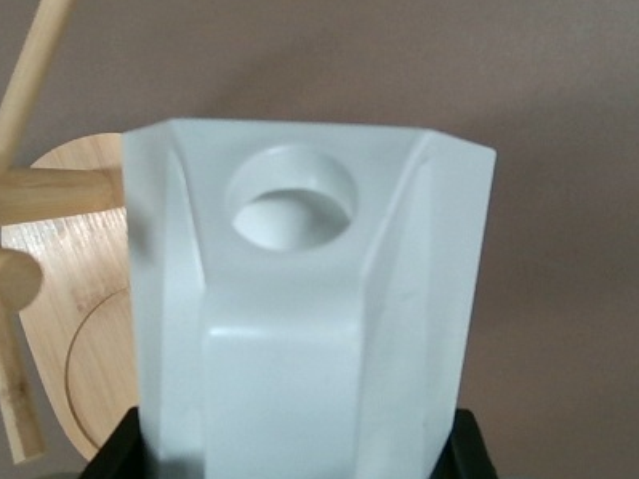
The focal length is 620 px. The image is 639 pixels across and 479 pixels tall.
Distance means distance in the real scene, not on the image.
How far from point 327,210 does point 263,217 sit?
1.2 cm

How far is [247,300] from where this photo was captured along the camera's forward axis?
9.7cm

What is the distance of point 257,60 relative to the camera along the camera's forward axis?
0.37 meters

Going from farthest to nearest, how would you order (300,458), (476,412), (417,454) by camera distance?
(476,412) → (417,454) → (300,458)

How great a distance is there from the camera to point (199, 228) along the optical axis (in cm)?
10.6

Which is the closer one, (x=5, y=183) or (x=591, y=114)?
(x=5, y=183)

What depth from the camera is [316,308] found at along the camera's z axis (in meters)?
0.10

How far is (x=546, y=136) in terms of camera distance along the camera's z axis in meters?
0.38

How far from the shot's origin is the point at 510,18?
369 millimetres

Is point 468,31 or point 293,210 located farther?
point 468,31

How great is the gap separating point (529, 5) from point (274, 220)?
0.32m

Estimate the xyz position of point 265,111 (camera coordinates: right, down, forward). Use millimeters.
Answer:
(-33, -77, 372)

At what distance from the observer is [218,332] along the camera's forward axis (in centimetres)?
9.5

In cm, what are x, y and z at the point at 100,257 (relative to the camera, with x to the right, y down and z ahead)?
(-12.8, 1.0, 36.7)

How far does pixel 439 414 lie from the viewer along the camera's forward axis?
0.427 feet

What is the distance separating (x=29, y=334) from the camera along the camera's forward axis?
371 mm

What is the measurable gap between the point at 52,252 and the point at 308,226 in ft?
0.97

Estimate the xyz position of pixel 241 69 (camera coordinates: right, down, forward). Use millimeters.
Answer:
(-47, -101, 370)

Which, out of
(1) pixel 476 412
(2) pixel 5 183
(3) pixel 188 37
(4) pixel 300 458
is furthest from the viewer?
(1) pixel 476 412

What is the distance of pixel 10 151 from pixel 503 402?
1.024ft

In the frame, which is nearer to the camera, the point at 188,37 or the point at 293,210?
the point at 293,210

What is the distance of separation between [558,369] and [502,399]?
4.0cm

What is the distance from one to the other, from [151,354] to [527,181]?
0.31m
